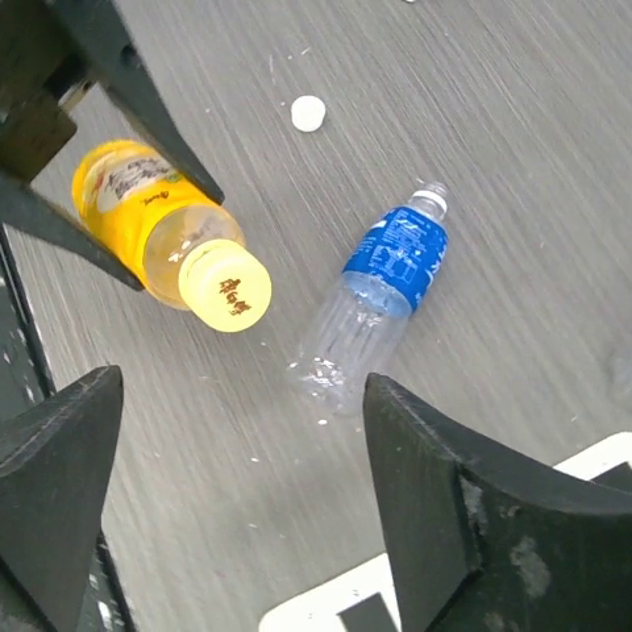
If this picture were rotated 180 degrees, would the small white cap near column 307, row 108 end up to the left or right of the yellow juice bottle near column 171, row 233?
left
Cropping away the lower part of the picture bit by bit, which of the yellow cap near column 221, row 275 or the small white cap near column 307, row 108 is the last to remain?
the small white cap
Along the camera's left-right direction, which way would the yellow juice bottle near column 171, row 233 have to move to get closer to the small white cap near column 307, row 108: right or left?
right
